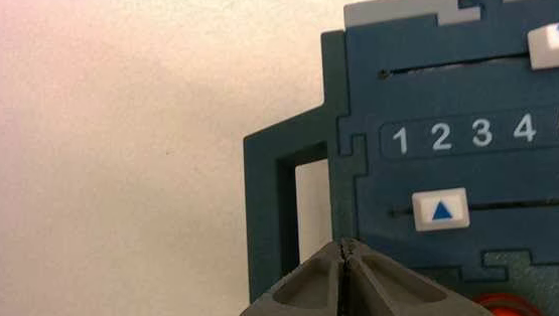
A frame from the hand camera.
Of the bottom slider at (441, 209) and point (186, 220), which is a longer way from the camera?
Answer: The more distant is point (186, 220).
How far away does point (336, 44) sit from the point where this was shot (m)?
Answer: 0.178 metres.
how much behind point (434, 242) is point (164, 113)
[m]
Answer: I'd say 0.147 metres.
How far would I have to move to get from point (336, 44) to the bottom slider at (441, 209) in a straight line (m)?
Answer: My estimate is 0.080 metres.
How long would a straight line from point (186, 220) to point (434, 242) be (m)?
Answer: About 0.177 metres apart.
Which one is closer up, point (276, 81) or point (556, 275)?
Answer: It's point (556, 275).
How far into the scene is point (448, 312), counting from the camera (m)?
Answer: 0.080 metres or so.
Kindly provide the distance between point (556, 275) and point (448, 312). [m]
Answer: Straight line: 0.088 metres.
